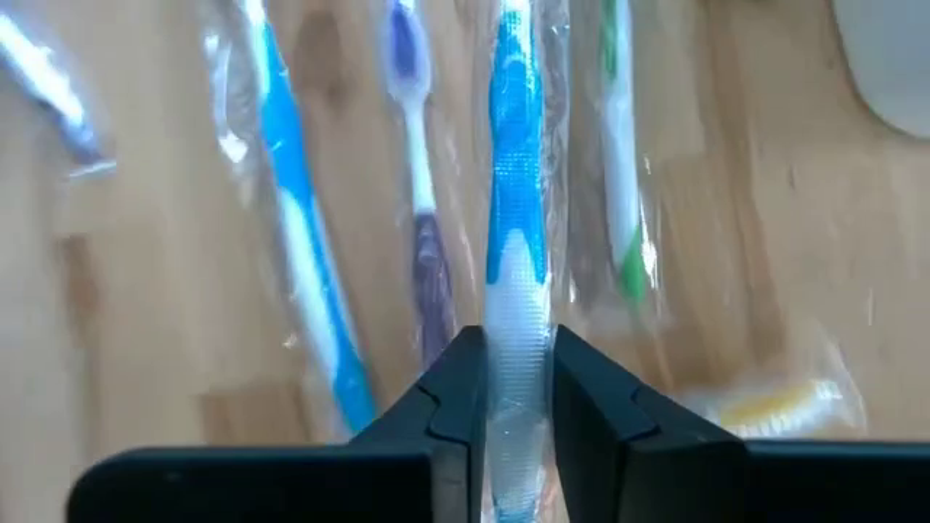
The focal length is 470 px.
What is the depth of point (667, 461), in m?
0.049
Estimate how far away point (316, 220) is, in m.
0.153
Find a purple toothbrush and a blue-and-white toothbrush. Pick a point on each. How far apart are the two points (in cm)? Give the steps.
Purple toothbrush: at (409, 67), depth ~ 15.0 cm
Blue-and-white toothbrush: at (314, 276), depth ~ 15.0 cm
Offset across the image ~ 7.3 cm
Depth offset = 15.0 - 15.0 = 0.0 cm
Total distance = sqrt(offset across the image**2 + depth offset**2) = sqrt(7.3**2 + 0.0**2) = 7.3 cm
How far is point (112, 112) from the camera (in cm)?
16.5
